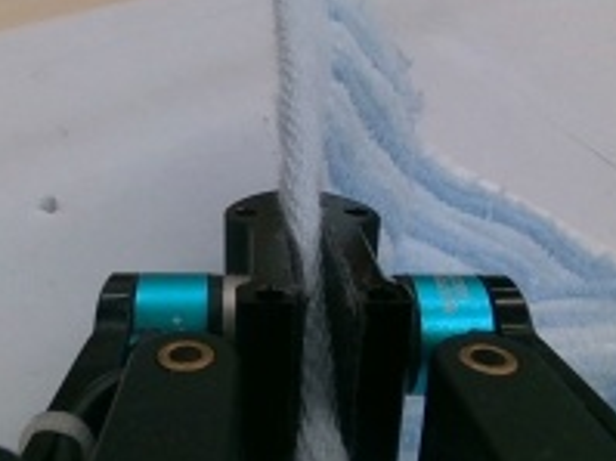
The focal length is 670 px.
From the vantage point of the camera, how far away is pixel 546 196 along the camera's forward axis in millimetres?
246

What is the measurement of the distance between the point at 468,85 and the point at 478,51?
2.9 cm

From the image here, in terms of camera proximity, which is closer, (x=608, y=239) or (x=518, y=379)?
(x=518, y=379)

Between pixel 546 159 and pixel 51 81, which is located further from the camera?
pixel 546 159

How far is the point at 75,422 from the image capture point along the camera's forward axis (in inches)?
2.56

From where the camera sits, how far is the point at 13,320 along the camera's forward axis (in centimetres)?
16.7

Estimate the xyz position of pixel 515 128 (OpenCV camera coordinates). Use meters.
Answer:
(0.079, -0.040, 0.271)

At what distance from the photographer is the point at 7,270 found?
0.18 meters

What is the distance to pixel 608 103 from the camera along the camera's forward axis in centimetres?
29.8

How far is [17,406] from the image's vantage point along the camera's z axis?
0.15 meters

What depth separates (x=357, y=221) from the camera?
100 mm

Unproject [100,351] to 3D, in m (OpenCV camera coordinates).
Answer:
(-0.024, 0.014, 0.076)

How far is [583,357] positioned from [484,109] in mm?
129

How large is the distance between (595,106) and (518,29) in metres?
0.06

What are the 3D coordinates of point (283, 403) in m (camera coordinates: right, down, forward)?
(-0.003, 0.021, 0.081)

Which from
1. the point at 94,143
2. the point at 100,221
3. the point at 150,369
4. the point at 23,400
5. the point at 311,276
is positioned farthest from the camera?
the point at 94,143

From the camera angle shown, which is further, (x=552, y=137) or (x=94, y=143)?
(x=552, y=137)

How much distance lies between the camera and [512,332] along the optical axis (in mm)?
83

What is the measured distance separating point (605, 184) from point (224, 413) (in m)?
0.23

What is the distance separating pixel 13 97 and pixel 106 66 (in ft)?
0.12

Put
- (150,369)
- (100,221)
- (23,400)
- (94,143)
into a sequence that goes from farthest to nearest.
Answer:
(94,143) → (100,221) → (23,400) → (150,369)

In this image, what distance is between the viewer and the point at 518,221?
0.717 ft
